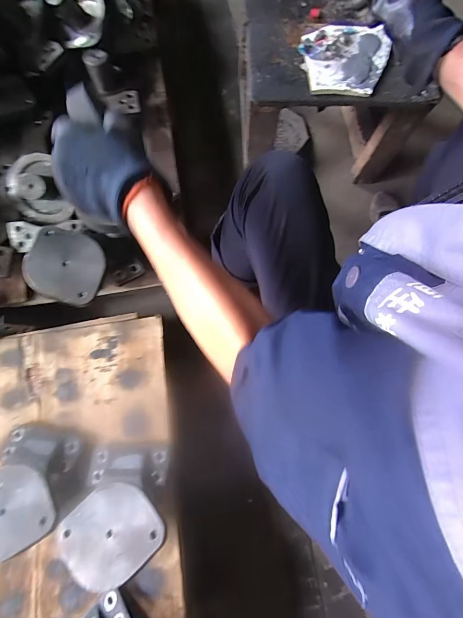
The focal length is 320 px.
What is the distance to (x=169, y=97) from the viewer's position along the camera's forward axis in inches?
32.03

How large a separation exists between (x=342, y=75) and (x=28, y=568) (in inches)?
42.03

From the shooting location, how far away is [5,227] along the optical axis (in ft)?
2.267

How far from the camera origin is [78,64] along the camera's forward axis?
0.716 m

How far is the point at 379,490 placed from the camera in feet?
0.461

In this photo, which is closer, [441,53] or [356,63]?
[441,53]

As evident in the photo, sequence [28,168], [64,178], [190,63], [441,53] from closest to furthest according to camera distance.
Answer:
[64,178] → [441,53] → [28,168] → [190,63]

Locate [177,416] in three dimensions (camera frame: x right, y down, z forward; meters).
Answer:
(-0.107, 0.209, 0.656)

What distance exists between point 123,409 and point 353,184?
2.681 feet

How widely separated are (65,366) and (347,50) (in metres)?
0.830

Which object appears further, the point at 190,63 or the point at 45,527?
the point at 190,63

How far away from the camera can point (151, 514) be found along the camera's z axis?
0.549m

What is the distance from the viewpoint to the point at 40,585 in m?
0.631

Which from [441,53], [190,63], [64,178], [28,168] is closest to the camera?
[64,178]

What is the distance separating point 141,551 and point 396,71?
932 millimetres

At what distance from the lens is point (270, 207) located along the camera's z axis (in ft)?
1.310

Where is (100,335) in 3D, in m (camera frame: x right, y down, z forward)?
(-0.282, 0.054, 0.705)

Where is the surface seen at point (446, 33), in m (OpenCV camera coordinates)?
(0.237, -0.304, 0.333)

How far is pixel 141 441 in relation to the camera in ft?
2.116

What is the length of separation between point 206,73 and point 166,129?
0.937 ft

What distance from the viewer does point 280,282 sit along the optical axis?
433mm

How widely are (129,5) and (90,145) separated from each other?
2.848 ft

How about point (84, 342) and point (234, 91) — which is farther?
point (234, 91)
